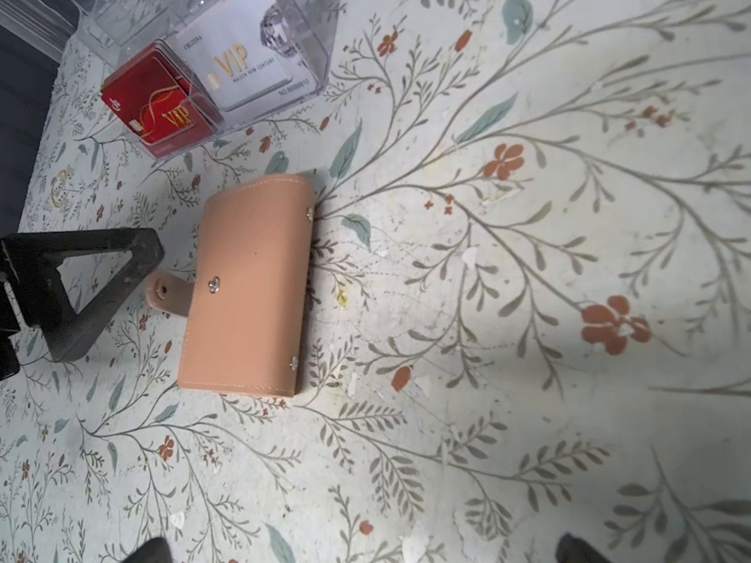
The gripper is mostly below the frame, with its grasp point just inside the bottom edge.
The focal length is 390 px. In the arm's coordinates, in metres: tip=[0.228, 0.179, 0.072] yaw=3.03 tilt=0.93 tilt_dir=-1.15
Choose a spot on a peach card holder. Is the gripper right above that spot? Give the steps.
Peach card holder: at (242, 306)
Going straight down, the gripper lands at: (457, 527)
Gap right in the image ~ -0.093 m
Gap up in the image ~ 0.091 m
Image right, in the arm's axes = (cos(yaw), sin(yaw)) = (cos(3.03), sin(3.03)) = (-0.994, 0.111)
Image up, in the arm's axes = (-sin(yaw), cos(yaw)) = (-0.111, -0.994)
Move = gap right * image right + gap up * image up = -0.093 * (-0.994, 0.111) + 0.091 * (-0.111, -0.994) = (0.082, -0.101) m
Target = tip + move = (0.228, 0.179) + (0.082, -0.101) = (0.310, 0.078) m
Distance to move = sqrt(0.082**2 + (-0.101)**2) = 0.130 m
Lined up (within 0.02 m)? 0.130 >= 0.02, so no
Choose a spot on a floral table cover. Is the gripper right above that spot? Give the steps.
Floral table cover: at (625, 301)
Going straight down, the gripper lands at: (457, 527)
Gap right in the image ~ 0.064 m
Gap up in the image ~ 0.069 m
Image right, in the arm's axes = (cos(yaw), sin(yaw)) = (cos(3.03), sin(3.03)) = (-0.994, 0.111)
Image up, in the arm's axes = (-sin(yaw), cos(yaw)) = (-0.111, -0.994)
Move = gap right * image right + gap up * image up = 0.064 * (-0.994, 0.111) + 0.069 * (-0.111, -0.994) = (-0.071, -0.061) m
Target = tip + move = (0.228, 0.179) + (-0.071, -0.061) = (0.157, 0.118) m
Distance to move = sqrt((-0.071)**2 + (-0.061)**2) = 0.094 m
Lined up (within 0.02 m)? 0.094 >= 0.02, so no
